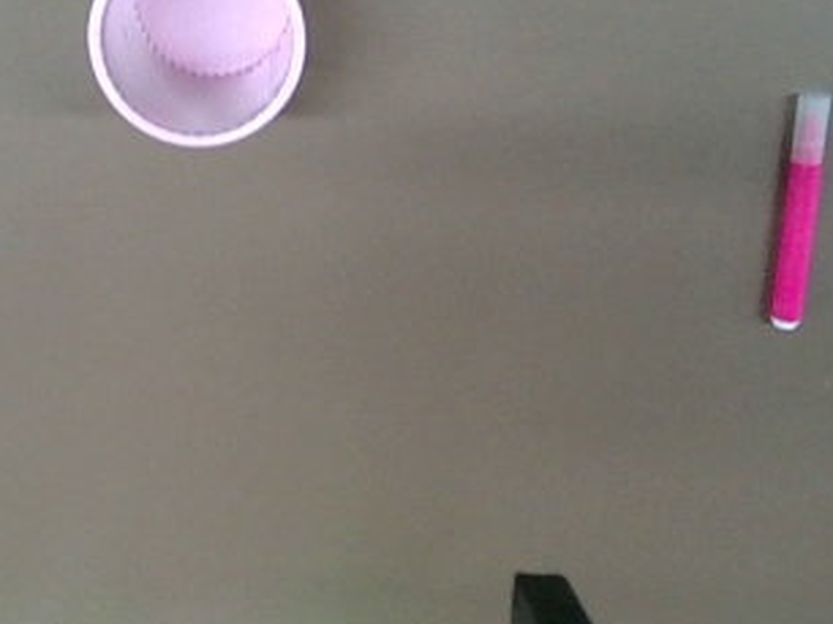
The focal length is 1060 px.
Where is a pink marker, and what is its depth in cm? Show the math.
Location: (812, 104)
Edges: (786, 328), (814, 92)
Apparent size = √((814 - 786)² + (328 - 92)²) = 238 px
Physical size ≈ 13.0 cm
Depth = focal length · physical size / apparent size = 1060 · 13.0 / 238 = 57.9 cm
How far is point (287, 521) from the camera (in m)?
0.647
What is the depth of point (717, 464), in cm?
62.5
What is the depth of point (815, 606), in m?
0.665
